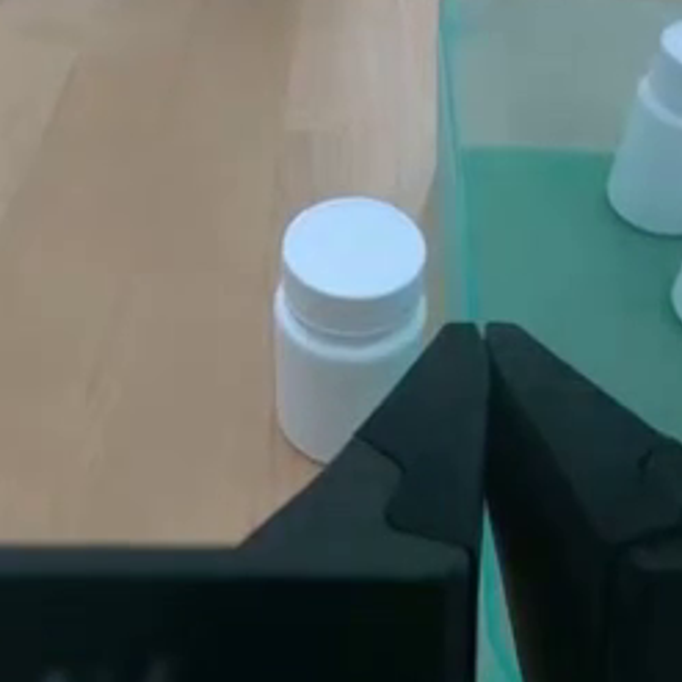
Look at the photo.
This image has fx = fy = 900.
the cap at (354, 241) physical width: 3.4 cm.
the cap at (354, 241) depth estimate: 22.0 cm.
